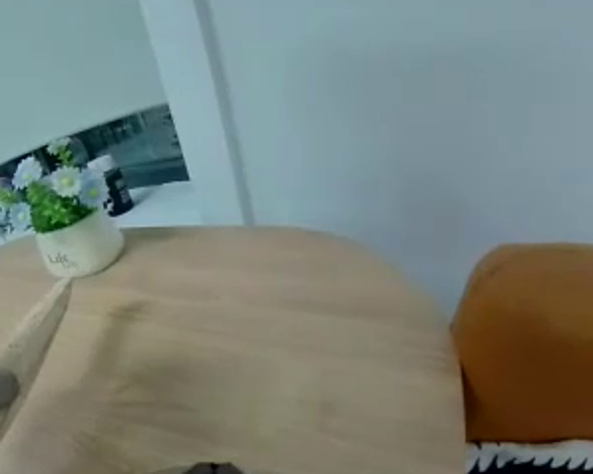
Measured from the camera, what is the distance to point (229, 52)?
45.6 cm

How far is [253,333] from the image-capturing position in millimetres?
254

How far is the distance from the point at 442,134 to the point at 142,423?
1.691ft

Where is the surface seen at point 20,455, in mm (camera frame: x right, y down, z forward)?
(-216, 166, 132)

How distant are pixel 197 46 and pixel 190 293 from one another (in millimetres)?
386

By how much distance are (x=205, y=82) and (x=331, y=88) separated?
0.629 feet

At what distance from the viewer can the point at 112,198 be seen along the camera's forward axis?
2.316 feet

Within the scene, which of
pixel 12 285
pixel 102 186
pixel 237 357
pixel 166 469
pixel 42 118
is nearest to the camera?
pixel 166 469

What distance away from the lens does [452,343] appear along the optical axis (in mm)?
238

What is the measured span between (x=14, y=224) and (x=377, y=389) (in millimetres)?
433

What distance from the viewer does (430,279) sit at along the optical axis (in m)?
0.564

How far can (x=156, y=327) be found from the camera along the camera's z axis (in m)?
0.265

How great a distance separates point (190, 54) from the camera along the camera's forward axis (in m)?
0.449

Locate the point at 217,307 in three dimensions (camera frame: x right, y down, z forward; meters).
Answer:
(-0.077, 0.069, 0.288)

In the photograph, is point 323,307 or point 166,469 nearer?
point 166,469

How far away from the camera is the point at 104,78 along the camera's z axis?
61.5cm

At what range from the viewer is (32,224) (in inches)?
11.30

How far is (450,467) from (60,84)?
1026 millimetres

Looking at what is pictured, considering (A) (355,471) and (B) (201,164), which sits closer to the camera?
(A) (355,471)

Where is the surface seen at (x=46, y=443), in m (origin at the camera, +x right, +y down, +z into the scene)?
(-0.194, 0.156, 0.146)

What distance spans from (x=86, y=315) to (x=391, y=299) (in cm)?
33.4

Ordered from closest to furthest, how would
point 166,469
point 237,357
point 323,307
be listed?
point 166,469
point 237,357
point 323,307

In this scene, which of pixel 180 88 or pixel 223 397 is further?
pixel 180 88
